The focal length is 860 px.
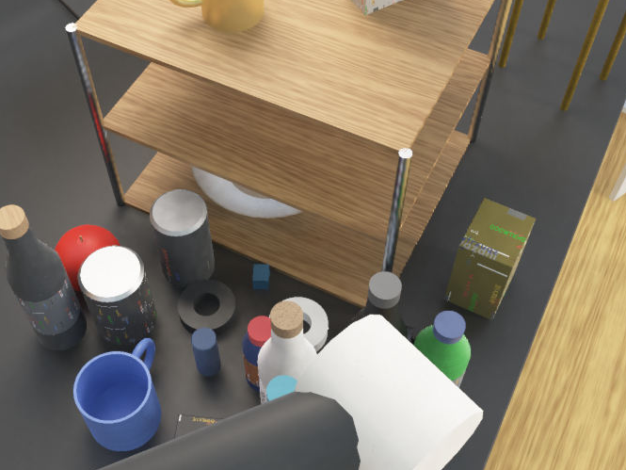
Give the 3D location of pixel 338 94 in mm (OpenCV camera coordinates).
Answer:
(24, -135, 830)

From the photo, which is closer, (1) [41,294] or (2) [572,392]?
(1) [41,294]

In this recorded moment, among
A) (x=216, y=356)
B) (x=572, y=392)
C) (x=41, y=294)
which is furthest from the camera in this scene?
(x=572, y=392)

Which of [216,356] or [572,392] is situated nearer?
[216,356]

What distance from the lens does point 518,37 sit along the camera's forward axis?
1.317 meters

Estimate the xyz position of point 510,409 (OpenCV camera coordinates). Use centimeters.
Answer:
(39.7, 35.0, 175.4)

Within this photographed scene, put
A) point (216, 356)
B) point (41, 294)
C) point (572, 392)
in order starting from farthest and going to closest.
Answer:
point (572, 392)
point (216, 356)
point (41, 294)

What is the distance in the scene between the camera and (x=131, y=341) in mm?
1006

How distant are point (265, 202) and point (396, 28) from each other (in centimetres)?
32.5

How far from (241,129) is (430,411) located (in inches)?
24.08

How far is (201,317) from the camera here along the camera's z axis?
101.6 centimetres

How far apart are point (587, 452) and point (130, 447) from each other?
1.081 m

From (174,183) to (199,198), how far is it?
16.8cm

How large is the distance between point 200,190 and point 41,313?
0.952 feet

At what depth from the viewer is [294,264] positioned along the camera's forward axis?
1.075 m

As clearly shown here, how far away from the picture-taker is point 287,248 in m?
1.088

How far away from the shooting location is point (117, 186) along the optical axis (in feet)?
3.585

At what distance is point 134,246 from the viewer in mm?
1094

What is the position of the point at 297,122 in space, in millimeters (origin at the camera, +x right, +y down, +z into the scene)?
(-18, -131, 1008)

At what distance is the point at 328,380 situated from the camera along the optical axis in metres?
0.462

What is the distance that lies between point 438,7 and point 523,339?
40.0cm

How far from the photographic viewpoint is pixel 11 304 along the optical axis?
1.043 m
